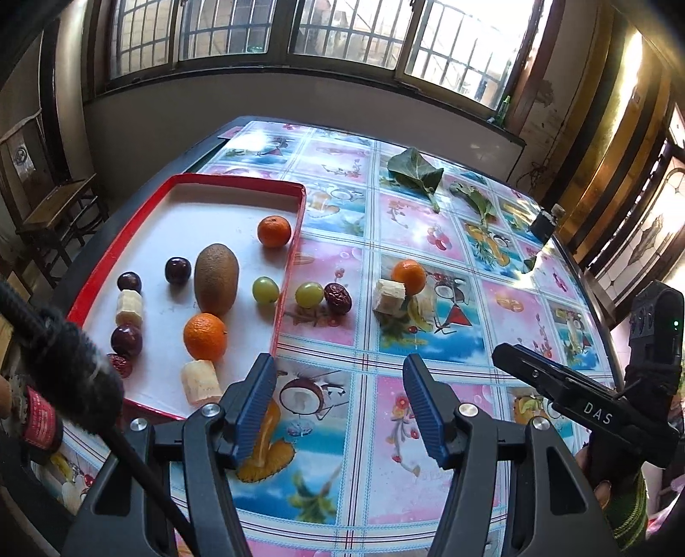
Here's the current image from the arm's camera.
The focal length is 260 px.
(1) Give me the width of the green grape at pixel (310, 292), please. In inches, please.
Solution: 1.0 inches, roughly.
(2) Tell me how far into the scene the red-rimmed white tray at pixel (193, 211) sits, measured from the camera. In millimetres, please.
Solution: I'd say 284 millimetres.
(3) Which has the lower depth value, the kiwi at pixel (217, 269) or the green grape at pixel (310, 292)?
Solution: Pretty sure it's the kiwi.
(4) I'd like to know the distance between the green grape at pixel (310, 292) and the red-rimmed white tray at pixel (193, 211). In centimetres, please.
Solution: 19.6 centimetres
